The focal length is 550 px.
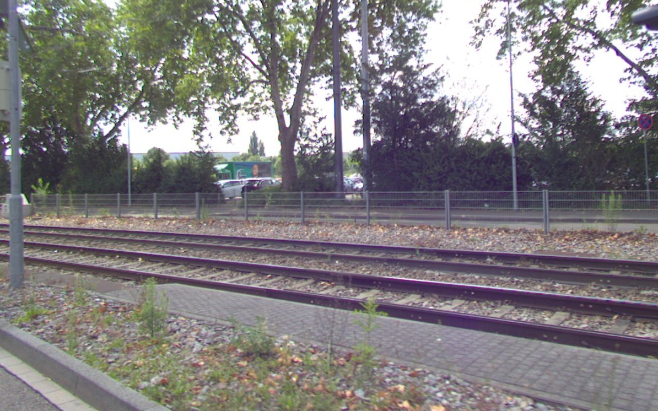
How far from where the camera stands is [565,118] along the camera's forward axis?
22.2 m

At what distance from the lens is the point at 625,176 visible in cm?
2072

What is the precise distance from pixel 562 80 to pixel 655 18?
19.0 meters

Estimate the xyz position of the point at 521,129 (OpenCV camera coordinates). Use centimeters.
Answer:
(834, -319, 2330)

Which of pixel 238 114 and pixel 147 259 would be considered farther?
pixel 238 114

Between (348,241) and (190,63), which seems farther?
(190,63)

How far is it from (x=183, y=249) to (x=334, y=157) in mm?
14890

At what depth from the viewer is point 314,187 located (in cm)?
2993

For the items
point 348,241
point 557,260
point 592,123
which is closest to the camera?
point 557,260

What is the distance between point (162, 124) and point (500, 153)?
27.5 m

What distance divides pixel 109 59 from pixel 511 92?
32083 millimetres

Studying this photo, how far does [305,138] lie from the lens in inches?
1171

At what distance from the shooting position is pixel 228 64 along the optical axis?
120 feet

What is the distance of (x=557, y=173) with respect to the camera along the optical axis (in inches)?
862

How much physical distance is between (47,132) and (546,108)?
43428mm

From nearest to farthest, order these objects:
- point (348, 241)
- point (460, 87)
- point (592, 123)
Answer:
1. point (348, 241)
2. point (592, 123)
3. point (460, 87)

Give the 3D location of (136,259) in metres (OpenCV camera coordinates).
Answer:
(-4.63, 1.25, 13.58)

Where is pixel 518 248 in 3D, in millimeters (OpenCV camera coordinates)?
(4357, 948, 12524)

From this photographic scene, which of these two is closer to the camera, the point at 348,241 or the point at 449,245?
the point at 449,245

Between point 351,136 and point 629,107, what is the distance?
41.5 feet

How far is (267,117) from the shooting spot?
3764 cm

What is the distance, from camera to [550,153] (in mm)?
22169

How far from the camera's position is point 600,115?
23.0 metres
